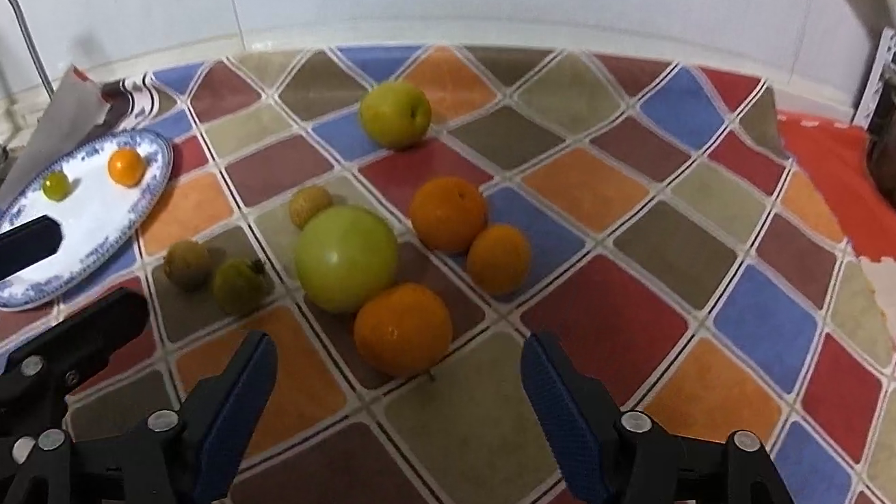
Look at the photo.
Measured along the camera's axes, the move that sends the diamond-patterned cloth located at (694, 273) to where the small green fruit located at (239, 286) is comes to 25 cm to the left, 0 cm down and 0 cm back.
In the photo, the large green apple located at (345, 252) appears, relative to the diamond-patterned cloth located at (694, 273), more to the left.
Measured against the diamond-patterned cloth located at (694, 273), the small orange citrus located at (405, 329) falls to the left in the image.
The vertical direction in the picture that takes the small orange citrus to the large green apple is up.
